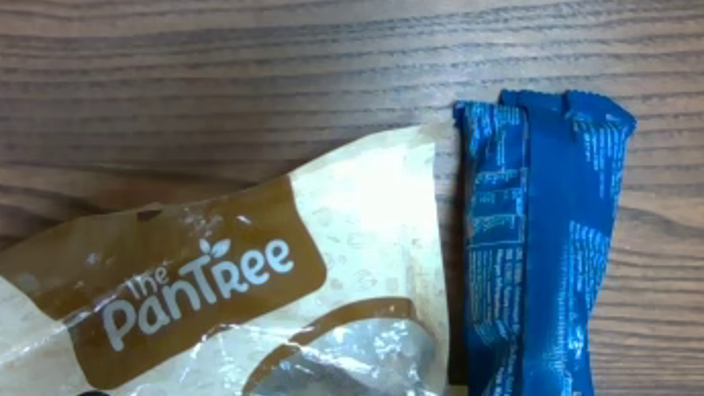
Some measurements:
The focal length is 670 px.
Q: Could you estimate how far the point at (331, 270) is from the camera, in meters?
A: About 0.198 meters
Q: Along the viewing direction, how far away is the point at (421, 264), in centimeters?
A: About 20.6 centimeters
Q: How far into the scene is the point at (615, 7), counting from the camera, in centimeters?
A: About 22.6 centimeters
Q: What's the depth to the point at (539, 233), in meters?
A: About 0.191 meters
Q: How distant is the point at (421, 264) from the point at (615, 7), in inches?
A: About 4.6 inches
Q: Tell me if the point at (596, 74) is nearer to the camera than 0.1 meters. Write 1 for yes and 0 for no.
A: 0
